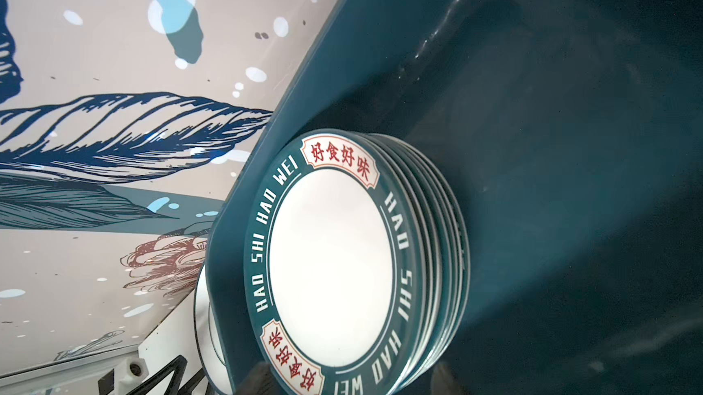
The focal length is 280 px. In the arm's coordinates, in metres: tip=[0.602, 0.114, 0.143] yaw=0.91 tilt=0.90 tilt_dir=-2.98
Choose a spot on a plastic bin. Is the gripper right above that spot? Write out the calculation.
Plastic bin: at (555, 191)
Where the gripper would land: (445, 327)
Error right in the image ≈ 0.049 m
Error up in the image ≈ 0.070 m
Image right, in the arm's axes = (cos(yaw), sin(yaw)) = (cos(0.91), sin(0.91)) = (0.614, 0.790)
Image up, in the arm's axes = (-sin(yaw), cos(yaw)) = (-0.790, 0.614)
Move = error right * image right + error up * image up = 0.049 * (0.614, 0.790) + 0.070 * (-0.790, 0.614) = (-0.025, 0.082) m
Target = tip + move = (0.602, 0.114) + (-0.025, 0.082) = (0.577, 0.196) m
Length of the move = sqrt((-0.025)^2 + 0.082^2) = 0.086 m
Lined up (within 0.02 m)? 0.086 >= 0.02, so no
